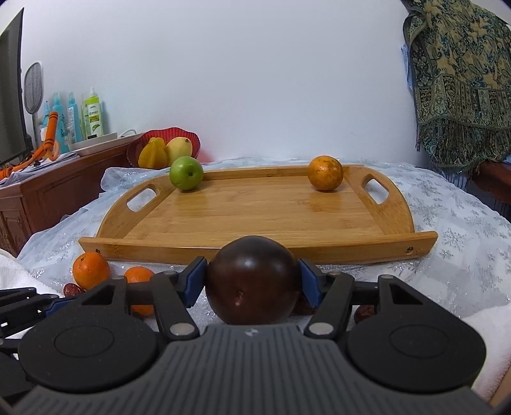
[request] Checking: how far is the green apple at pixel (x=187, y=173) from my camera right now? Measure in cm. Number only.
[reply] 37.2
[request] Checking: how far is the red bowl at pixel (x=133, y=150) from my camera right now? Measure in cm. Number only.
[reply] 62.7
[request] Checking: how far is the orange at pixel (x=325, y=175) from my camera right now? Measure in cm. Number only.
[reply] 31.7
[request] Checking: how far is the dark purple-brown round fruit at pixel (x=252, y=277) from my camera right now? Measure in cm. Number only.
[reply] 11.1
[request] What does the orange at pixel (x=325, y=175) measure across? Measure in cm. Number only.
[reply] 5.2
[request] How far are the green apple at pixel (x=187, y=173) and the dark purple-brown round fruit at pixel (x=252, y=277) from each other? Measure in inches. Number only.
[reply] 11.6
